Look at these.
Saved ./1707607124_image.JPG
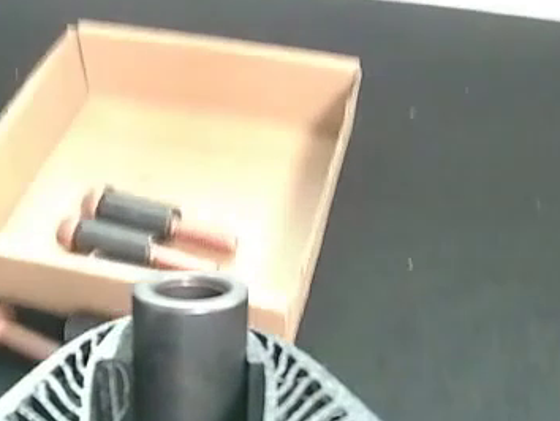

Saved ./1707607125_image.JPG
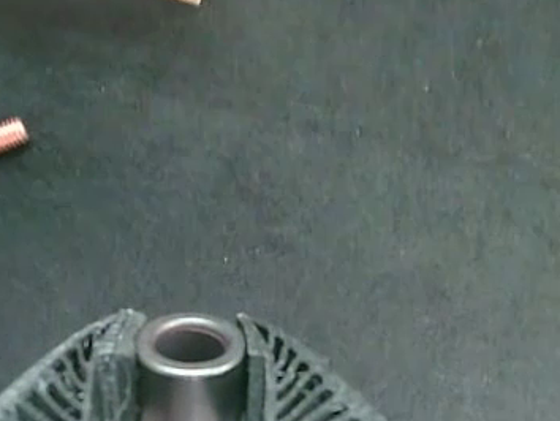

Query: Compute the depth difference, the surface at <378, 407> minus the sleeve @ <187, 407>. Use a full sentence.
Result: The depth of the surface at <378, 407> exceeds that of the sleeve @ <187, 407> by 0.119 m.
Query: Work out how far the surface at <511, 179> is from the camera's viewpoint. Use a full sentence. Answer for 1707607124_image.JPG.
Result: The depth at the surface at <511, 179> is 0.368 m.
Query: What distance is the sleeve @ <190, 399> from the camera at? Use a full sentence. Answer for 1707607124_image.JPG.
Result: Along the camera's viewing axis, the sleeve @ <190, 399> is 0.115 m out.
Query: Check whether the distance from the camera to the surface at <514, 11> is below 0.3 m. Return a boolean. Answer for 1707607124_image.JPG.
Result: false
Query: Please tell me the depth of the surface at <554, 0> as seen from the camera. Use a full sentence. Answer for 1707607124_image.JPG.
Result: From the lens, the surface at <554, 0> is about 0.454 m away.
